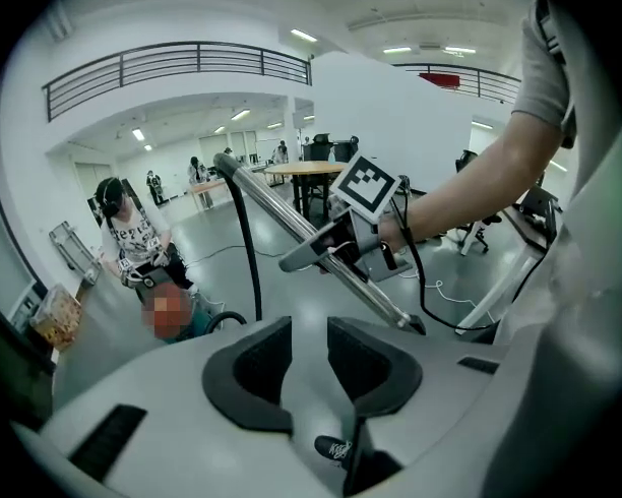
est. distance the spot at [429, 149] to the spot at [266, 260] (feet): 12.4
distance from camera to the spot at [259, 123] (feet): 16.1
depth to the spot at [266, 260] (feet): 4.9
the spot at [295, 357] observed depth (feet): 2.6
